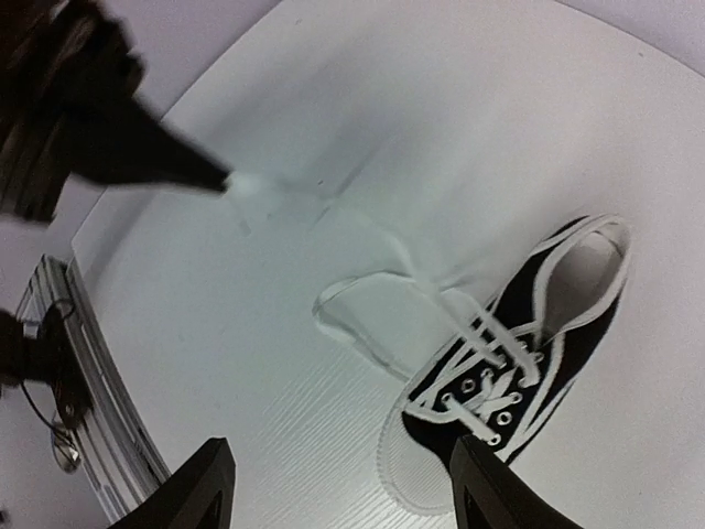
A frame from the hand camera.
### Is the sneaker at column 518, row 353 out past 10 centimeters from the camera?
yep

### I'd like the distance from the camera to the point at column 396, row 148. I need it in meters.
0.345 meters.

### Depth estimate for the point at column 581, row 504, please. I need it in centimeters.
Roughly 20.1 centimeters.

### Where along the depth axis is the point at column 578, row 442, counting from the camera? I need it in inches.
It's about 8.6 inches away.

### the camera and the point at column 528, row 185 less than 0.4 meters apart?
yep

